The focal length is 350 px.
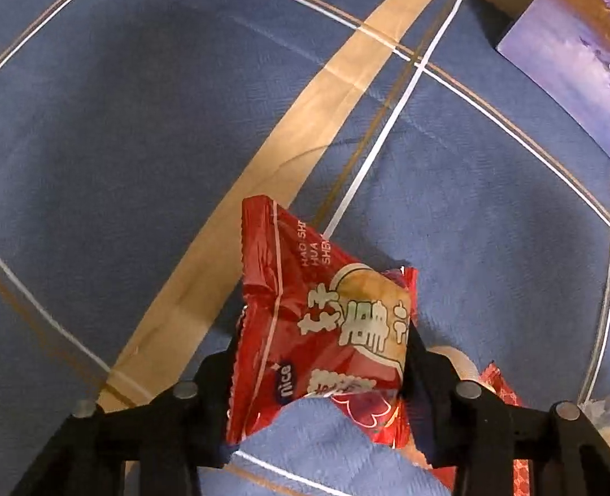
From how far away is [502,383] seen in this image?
0.145 metres

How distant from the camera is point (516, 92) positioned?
19.8cm

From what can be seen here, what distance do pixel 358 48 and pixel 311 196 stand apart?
10.2cm

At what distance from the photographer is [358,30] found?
0.182m

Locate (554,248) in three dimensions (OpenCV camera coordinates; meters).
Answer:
(0.151, 0.002, 0.171)

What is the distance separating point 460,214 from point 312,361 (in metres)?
0.121

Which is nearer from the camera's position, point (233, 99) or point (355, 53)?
point (233, 99)

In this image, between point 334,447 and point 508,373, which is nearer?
point 334,447

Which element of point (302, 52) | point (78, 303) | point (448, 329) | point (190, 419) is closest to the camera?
point (190, 419)

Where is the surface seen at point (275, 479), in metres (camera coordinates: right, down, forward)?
(-0.013, 0.095, 0.120)

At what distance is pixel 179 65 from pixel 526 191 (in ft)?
0.688

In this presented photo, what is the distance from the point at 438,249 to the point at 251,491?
137mm

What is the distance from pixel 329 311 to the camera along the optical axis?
0.284ft

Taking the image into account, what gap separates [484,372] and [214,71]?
202 mm

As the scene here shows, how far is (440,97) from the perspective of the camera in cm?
18.0

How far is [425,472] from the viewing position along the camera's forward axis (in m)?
0.130

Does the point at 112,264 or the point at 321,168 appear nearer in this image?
the point at 112,264

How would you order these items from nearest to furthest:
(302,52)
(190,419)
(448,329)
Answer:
(190,419) → (448,329) → (302,52)

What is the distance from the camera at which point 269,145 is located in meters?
0.153

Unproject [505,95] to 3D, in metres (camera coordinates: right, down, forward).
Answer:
(0.137, -0.105, 0.194)

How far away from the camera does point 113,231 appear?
0.132 meters

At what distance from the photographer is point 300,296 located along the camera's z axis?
0.085 m

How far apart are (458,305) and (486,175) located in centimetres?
7.7
